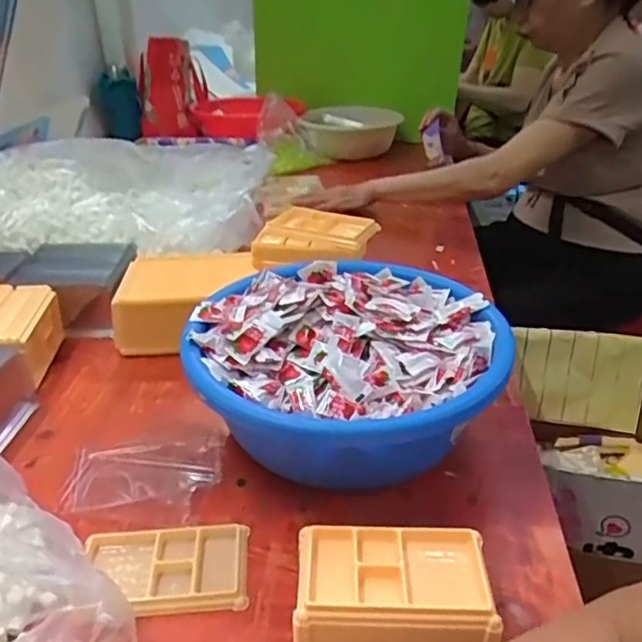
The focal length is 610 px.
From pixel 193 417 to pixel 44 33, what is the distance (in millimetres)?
869

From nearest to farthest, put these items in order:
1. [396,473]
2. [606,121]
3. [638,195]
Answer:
[396,473] < [606,121] < [638,195]

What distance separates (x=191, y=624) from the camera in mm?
459

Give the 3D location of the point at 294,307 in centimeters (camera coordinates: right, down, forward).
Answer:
(-2.7, -1.4, 62.2)

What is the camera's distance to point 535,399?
1.104 m

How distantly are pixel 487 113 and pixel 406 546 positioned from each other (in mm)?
1990

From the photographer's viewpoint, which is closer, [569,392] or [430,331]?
[430,331]

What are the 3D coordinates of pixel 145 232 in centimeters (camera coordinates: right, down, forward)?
(-27.3, -13.7, 94.4)

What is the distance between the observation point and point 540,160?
3.763 feet

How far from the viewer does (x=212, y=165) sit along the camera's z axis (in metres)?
1.283

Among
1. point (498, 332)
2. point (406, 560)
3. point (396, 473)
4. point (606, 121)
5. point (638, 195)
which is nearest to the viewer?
point (406, 560)

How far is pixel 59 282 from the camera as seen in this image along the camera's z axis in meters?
0.824

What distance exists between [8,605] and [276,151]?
1272 millimetres

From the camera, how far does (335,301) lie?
0.648 m

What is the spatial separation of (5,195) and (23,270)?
0.622ft

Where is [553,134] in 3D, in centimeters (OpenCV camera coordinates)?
(41.1, -33.1, 107.3)

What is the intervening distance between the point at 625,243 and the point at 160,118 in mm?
1130

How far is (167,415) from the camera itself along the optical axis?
0.691 metres

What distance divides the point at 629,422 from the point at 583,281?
289 millimetres

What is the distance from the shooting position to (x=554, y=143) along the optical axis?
3.583 ft

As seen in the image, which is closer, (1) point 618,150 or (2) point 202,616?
(2) point 202,616

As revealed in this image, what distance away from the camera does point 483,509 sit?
0.556 meters

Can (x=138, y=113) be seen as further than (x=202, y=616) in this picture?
Yes
